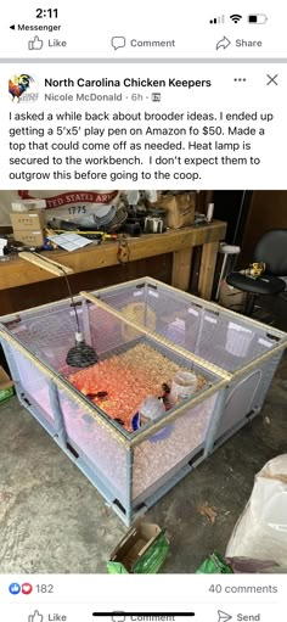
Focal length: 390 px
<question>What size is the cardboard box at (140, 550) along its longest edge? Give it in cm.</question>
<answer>35.3cm</answer>
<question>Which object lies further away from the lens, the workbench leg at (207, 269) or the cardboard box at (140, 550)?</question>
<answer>the workbench leg</answer>
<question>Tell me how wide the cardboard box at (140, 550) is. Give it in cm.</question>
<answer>25.2cm</answer>
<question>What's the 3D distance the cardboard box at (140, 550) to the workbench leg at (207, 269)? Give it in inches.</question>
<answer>119.3in</answer>
